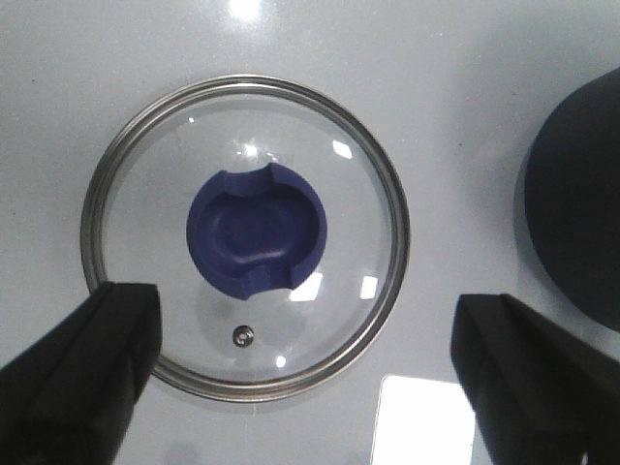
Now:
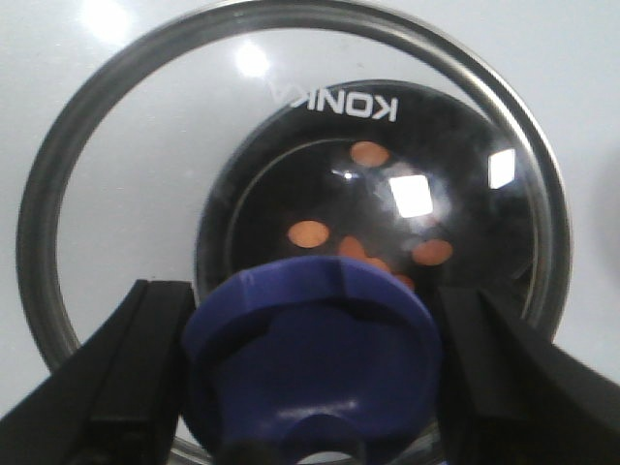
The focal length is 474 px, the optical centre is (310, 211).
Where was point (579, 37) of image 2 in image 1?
out of view
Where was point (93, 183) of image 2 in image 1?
[433, 34]
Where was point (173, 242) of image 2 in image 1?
[482, 122]
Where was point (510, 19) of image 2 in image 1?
out of view
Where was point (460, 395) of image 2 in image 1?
on the gripper
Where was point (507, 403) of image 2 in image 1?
on the gripper
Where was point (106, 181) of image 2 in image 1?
[445, 38]
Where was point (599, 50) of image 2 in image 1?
out of view
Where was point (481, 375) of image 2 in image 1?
on the gripper
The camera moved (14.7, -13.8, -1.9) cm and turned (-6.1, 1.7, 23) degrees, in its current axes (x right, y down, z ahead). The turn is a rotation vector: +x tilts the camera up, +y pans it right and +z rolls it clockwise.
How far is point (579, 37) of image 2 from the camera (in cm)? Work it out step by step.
In image 1: out of view, so can't triangulate
Depth by eye: about 34.7 cm
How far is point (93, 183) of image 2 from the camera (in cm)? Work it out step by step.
In image 1: (433, 34)
Lens distortion: small
Without the rotation = (433, 34) rotated by (6.1, -1.7, -23) degrees = (332, -57)
Shift in y = -57 - 183 = -240 px
Pixels from centre = -57 - 211 = -268 px
Depth = (focal length * move down - pixels from centre * move ahead) / shift = (474 * (-13.8) - (-268) * (-1.9)) / (-240) = (-6541.2 - 509.2) / (-240) = -7050.4 / (-240) = 29.4 cm
